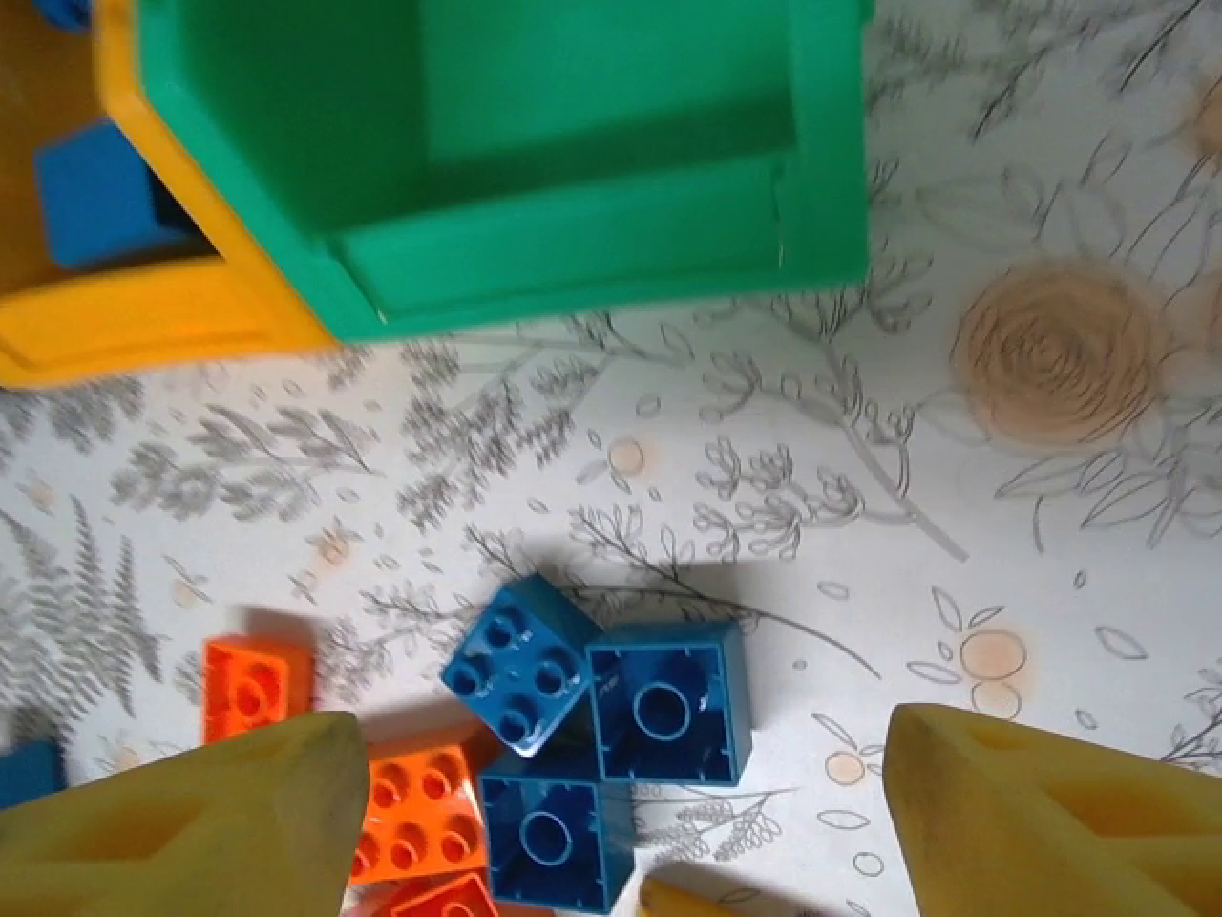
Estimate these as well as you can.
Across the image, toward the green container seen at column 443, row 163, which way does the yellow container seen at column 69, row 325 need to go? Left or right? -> right
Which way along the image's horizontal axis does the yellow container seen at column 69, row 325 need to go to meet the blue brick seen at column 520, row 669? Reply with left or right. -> right
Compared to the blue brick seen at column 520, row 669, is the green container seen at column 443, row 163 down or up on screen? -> up
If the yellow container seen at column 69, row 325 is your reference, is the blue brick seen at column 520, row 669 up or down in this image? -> down
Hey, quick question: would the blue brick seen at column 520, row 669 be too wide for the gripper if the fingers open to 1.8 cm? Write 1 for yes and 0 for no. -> 1
